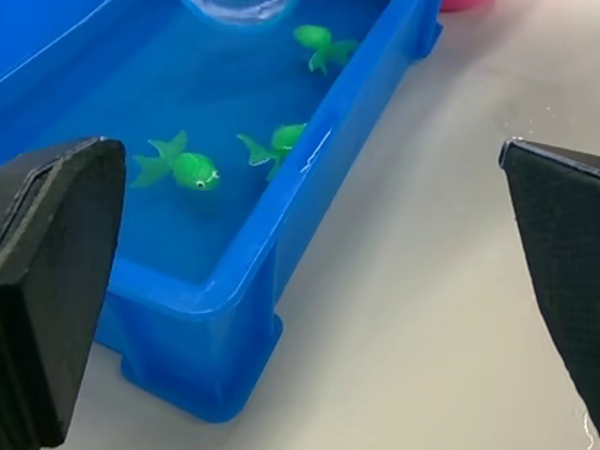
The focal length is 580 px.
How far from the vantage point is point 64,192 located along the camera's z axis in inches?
2.63

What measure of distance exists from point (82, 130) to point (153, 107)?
35 millimetres

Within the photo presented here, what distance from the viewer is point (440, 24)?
13.89 inches

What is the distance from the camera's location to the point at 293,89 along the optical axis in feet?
0.936

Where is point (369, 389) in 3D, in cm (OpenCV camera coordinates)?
(2.3, 5.6, 20.0)

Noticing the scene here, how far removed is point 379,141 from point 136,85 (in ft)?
0.410

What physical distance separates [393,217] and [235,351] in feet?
0.342

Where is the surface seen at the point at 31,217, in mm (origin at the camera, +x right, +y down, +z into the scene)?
(-30, -1, 63)

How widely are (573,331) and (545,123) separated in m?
0.248

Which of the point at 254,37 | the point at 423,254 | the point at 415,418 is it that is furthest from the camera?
the point at 254,37

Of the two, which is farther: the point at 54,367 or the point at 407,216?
the point at 407,216

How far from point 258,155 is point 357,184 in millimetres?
46

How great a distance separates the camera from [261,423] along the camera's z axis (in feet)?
0.627

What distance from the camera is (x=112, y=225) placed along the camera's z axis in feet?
0.300

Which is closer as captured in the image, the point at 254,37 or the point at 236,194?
the point at 236,194

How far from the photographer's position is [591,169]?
7.6cm

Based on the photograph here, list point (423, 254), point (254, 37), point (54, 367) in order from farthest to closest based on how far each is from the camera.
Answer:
point (254, 37), point (423, 254), point (54, 367)

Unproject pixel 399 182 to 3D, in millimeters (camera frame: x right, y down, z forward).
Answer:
(45, -19, 262)

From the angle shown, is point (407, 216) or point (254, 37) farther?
point (254, 37)

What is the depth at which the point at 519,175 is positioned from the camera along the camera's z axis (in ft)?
0.313

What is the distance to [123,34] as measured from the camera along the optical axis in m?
0.308

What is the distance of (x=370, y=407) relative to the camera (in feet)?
0.643

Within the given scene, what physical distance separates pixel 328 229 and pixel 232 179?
46 millimetres
